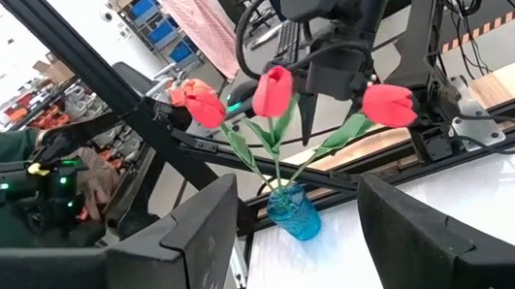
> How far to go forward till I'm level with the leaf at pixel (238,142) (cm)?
25.7
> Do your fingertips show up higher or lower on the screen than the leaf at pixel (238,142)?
Lower.
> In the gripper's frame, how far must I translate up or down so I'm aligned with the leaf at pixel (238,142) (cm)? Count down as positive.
8.5
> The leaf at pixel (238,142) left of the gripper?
Yes.
